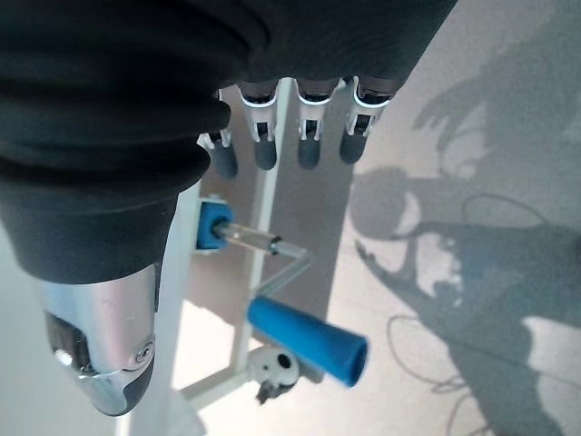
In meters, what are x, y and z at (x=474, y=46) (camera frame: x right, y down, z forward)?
(0.280, -0.264, 0.405)

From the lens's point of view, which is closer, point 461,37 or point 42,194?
point 42,194

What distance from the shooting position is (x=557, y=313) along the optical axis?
362 millimetres

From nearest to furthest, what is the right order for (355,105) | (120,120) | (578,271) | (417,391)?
(120,120) → (355,105) → (578,271) → (417,391)

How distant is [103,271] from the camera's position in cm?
7.5

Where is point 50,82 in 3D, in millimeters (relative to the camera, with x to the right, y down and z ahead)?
(-37, -24, 46)

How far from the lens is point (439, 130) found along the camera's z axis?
1.432ft

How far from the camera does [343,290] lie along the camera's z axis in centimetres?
54.7

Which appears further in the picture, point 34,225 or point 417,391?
point 417,391

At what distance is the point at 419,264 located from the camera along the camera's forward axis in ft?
1.513

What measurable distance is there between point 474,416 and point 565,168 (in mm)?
367

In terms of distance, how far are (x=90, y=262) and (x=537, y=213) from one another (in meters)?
0.488

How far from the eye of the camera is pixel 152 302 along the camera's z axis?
0.103 metres

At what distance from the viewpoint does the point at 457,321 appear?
1.420 feet

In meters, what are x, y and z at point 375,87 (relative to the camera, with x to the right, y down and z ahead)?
(0.035, -0.052, 0.102)

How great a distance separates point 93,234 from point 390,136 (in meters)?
0.504

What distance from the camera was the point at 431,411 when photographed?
0.461 m

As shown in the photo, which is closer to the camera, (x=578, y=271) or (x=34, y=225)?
(x=34, y=225)

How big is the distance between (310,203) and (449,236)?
25.3 centimetres

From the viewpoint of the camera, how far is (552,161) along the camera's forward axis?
35.9cm

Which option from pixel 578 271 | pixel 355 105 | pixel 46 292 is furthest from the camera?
pixel 578 271

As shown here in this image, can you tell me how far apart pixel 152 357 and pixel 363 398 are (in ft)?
1.752
